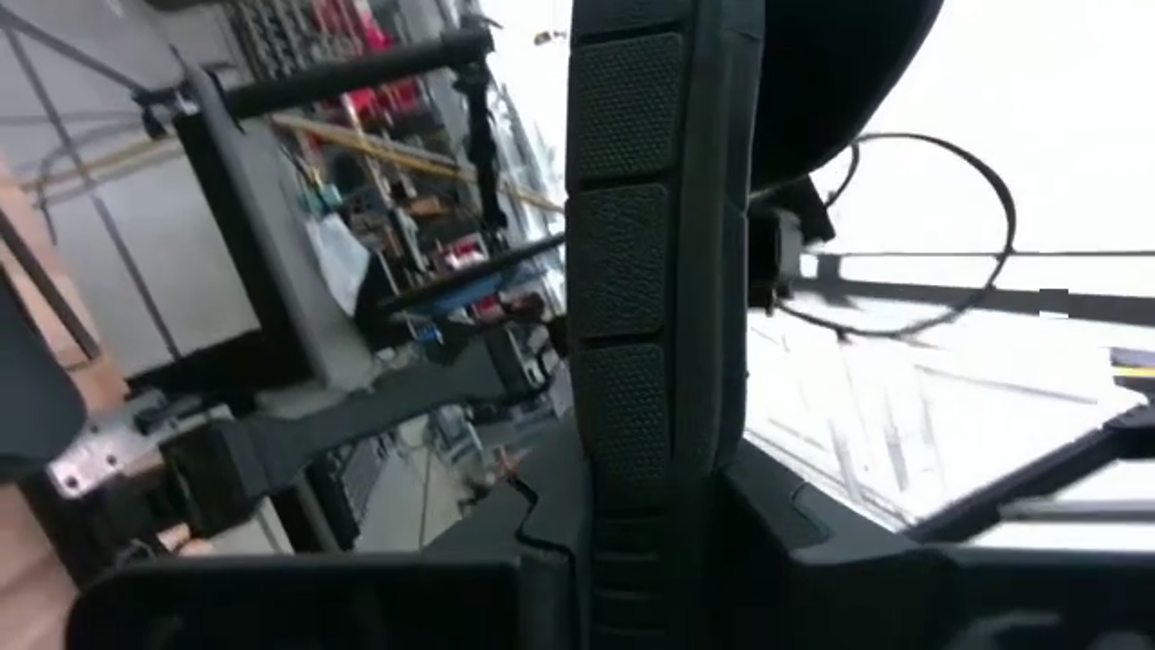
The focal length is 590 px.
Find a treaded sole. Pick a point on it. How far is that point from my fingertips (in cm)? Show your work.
Where the fingertips would meet: pixel (637, 433), depth ≈ 11.0 cm
Treaded sole: pixel (668, 53), depth ≈ 8.3 cm
Ahead = object depth - fingertip depth = 8.3 - 11.0 = -2.7 cm
Right of the fingertips ≈ 0.2 cm
Down from the fingertips ≈ -5.9 cm
Straight-line distance = √(ahead² + right² + down²) = √((-2.7)² + 0.2² + (-5.9)²) = 6.5 cm
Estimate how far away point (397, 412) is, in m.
0.549
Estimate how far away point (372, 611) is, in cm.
3.5
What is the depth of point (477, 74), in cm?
94.4
